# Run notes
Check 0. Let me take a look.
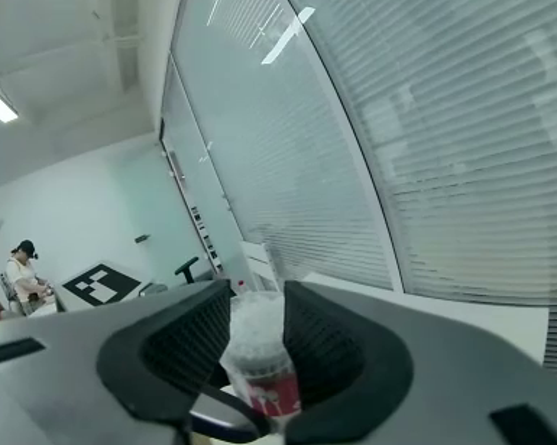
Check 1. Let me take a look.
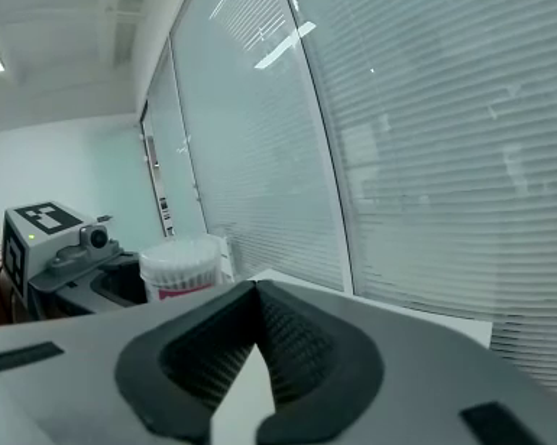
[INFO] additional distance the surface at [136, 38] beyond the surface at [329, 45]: 1.22 meters
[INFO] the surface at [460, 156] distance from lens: 0.34 meters
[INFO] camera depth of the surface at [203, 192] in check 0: 1.69 meters
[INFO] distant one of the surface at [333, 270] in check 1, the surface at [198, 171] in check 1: the surface at [198, 171] in check 1
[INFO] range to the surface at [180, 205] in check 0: 2.73 meters
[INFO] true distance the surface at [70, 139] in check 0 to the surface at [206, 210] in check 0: 2.22 meters
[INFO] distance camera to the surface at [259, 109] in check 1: 0.67 meters
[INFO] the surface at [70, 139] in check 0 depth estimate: 1.97 meters
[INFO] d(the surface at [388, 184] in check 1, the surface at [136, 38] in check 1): 2.98 meters
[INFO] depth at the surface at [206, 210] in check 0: 1.83 meters
